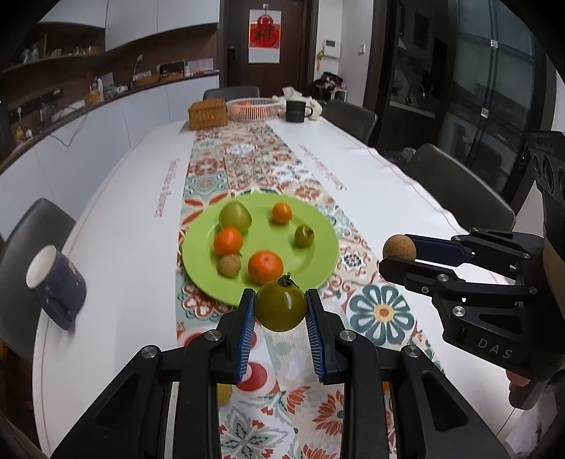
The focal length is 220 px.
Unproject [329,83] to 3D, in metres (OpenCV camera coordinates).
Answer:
(0.486, -1.528, 1.674)

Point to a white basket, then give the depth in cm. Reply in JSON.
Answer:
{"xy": [251, 108], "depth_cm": 78.6}

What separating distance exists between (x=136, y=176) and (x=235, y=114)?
21.59 inches

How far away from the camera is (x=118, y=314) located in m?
0.217

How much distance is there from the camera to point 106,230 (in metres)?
0.331

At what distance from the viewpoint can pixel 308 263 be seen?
0.282 m

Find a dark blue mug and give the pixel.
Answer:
(57,282)

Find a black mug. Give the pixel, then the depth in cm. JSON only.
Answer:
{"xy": [295, 110], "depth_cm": 79.6}

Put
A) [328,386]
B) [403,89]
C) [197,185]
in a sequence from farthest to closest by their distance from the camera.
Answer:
[403,89] > [197,185] > [328,386]

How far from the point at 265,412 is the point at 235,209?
255mm

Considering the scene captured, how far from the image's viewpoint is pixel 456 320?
0.070 meters

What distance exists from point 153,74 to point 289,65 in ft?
4.579

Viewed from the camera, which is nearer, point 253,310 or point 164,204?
point 253,310

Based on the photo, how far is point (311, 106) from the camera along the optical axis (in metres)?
0.894

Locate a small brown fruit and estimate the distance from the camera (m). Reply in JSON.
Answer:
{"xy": [230, 264], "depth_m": 0.255}

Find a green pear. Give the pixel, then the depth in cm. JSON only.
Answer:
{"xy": [235, 217], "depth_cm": 29.4}

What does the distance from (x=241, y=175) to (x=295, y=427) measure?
0.464 meters

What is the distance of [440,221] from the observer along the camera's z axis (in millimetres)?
385

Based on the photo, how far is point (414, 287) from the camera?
0.365 ft

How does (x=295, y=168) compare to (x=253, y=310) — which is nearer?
(x=253, y=310)

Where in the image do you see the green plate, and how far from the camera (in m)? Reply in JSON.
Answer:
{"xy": [320, 260], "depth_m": 0.280}

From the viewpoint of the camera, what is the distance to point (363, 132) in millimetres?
719

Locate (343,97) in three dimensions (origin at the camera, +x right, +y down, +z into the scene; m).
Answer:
(0.631, -1.431, 1.772)
